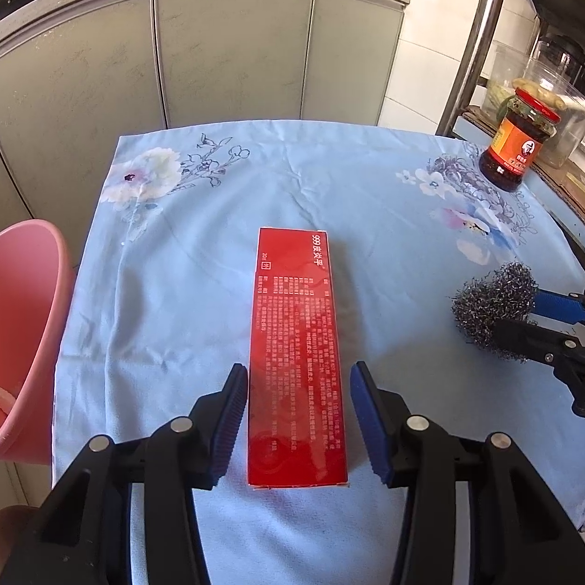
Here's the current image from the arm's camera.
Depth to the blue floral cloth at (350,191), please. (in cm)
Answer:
Estimated at 23.2 cm.
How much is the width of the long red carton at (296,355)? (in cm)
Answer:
Somewhere near 4.0 cm.
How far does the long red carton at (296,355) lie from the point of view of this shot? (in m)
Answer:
Its depth is about 0.126 m.
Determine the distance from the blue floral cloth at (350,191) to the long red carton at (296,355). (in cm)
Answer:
It comes to 16.3 cm.
